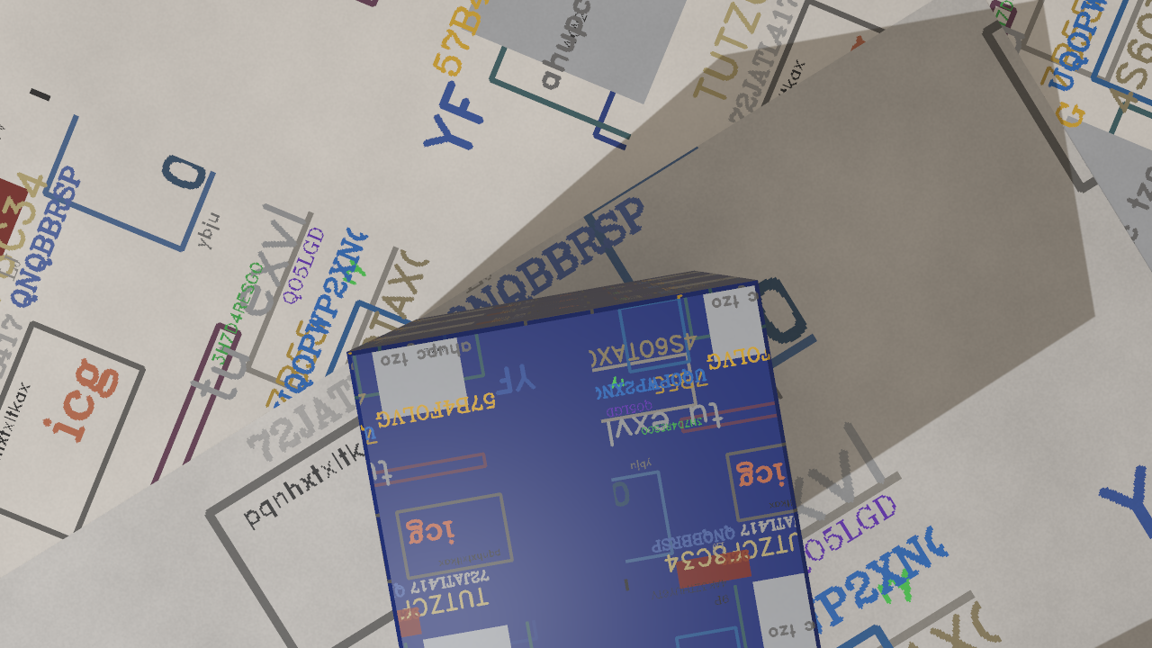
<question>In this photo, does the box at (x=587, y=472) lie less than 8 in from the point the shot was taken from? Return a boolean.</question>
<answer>false</answer>
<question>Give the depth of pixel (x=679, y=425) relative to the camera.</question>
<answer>approx. 15.2 in</answer>
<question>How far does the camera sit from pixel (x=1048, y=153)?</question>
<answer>approx. 22.5 in</answer>
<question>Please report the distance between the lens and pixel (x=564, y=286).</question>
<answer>approx. 22.5 in</answer>
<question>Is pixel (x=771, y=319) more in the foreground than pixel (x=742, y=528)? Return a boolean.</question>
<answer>false</answer>
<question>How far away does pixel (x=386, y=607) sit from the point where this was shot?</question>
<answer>approx. 22.6 in</answer>
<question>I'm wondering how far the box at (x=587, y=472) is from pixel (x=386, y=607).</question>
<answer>approx. 7.9 in</answer>
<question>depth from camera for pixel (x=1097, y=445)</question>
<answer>approx. 22.6 in</answer>
